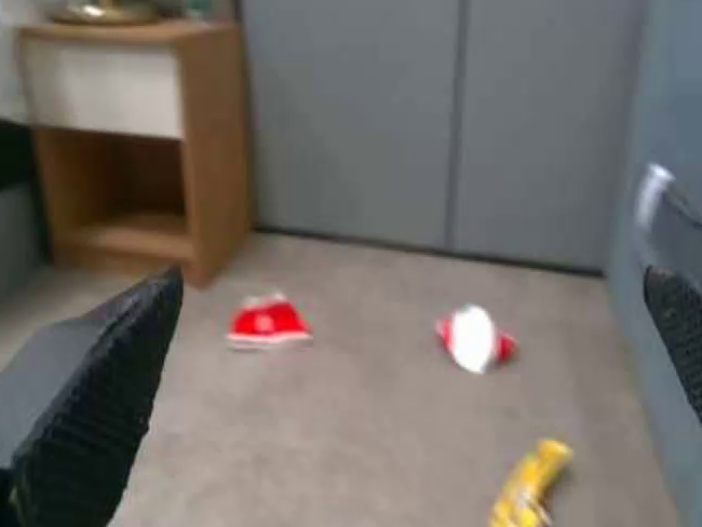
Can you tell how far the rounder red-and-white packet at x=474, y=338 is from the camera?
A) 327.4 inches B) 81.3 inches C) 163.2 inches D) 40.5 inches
D

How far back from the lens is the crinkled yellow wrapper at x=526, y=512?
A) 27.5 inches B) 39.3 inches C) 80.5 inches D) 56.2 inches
A

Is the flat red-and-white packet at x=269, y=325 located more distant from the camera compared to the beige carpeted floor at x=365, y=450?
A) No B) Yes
B

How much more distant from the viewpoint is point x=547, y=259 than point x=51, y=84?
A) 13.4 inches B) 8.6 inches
B

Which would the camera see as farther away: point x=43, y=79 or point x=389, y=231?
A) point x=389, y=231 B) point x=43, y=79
A

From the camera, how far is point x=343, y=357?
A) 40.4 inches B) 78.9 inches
A

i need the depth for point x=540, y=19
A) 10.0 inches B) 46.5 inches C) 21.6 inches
B

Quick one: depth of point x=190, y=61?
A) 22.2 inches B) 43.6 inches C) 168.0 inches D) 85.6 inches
B

